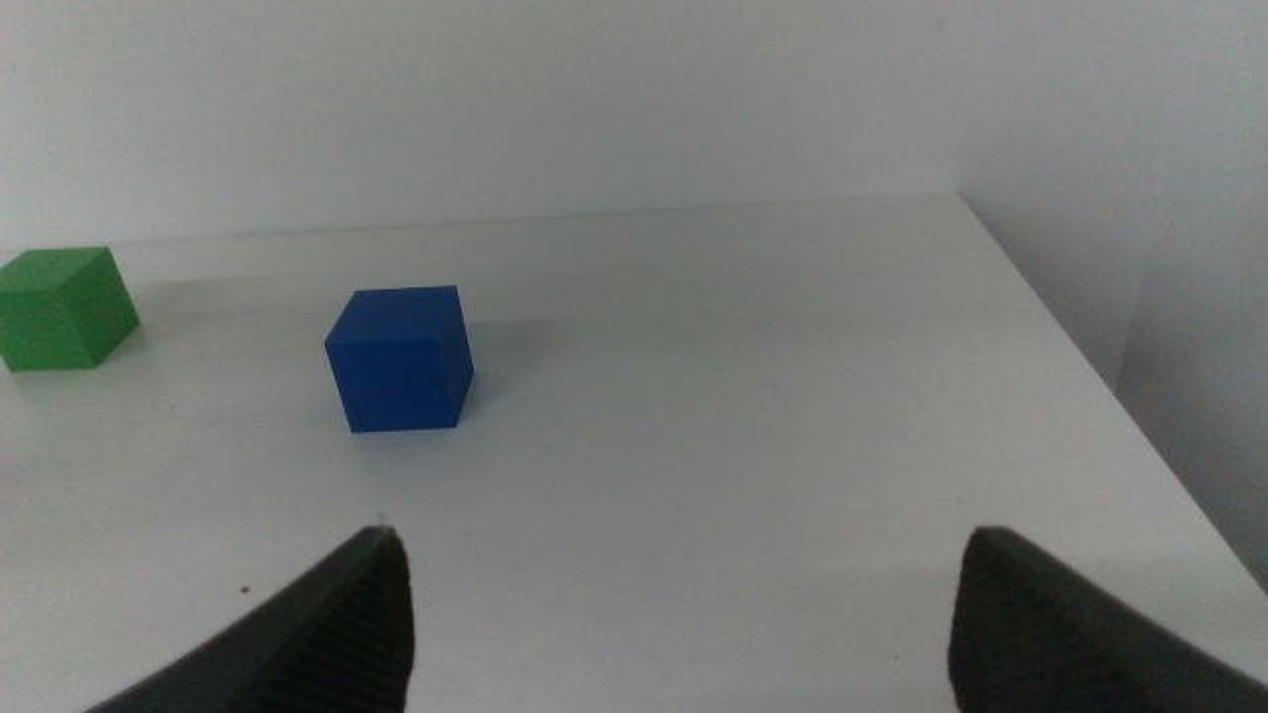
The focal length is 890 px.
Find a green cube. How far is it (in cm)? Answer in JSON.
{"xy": [64, 305], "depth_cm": 47.9}
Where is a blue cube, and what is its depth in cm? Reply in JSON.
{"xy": [401, 357], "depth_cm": 40.3}
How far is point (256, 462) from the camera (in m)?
0.414
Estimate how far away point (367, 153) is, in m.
0.610
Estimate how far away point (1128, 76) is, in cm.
57.9
